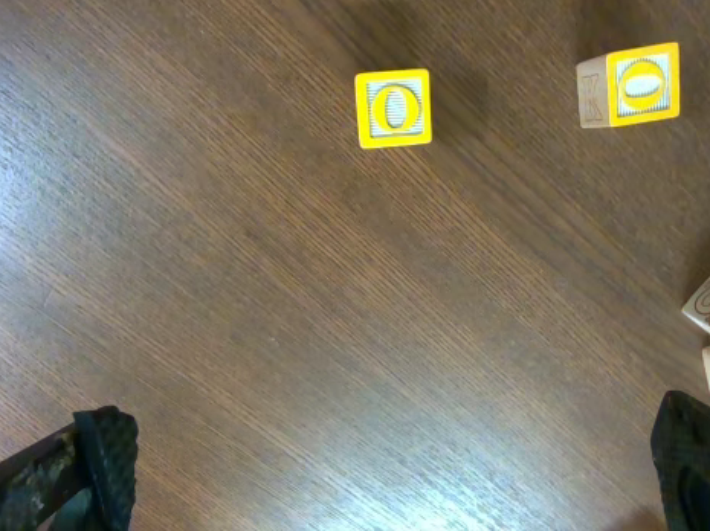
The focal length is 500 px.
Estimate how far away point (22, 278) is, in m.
0.252
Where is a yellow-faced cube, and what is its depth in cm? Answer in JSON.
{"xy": [394, 106], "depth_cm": 20.7}
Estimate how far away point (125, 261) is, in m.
0.251
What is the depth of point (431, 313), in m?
0.261
